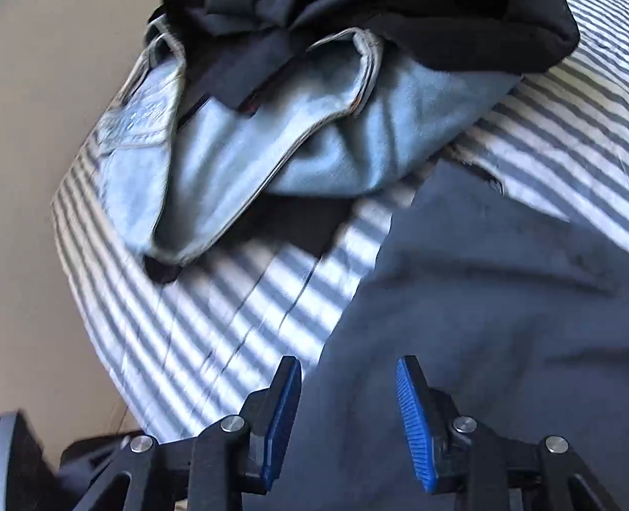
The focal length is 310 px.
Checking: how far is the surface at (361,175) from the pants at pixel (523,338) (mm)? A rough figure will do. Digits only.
121
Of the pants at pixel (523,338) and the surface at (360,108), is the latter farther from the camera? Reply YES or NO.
YES
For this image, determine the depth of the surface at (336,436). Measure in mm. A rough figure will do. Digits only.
149
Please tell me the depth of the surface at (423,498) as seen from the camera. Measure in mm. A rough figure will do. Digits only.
123
